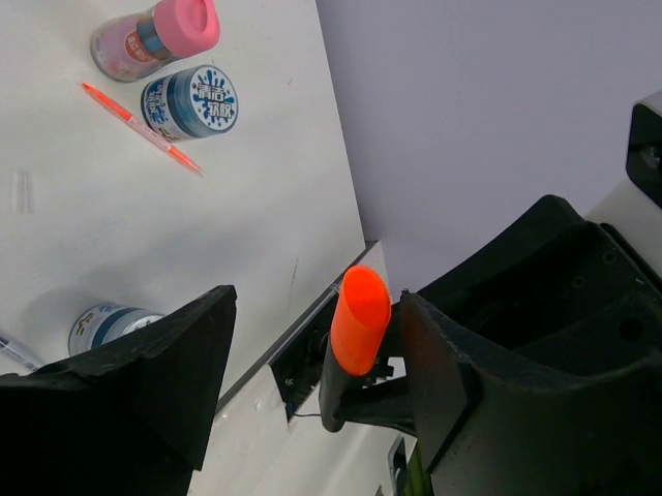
The surface at (563, 323) appears at a camera distance of 16.5 cm.
The straight-line distance between the surface at (482, 416) and the surface at (203, 254) is 43.7 cm.
The range from the camera to the surface at (426, 226) is 79.7 cm.
The depth at the surface at (482, 416) is 6.7 cm.
The camera sees the surface at (203, 254) at a depth of 46.7 cm.
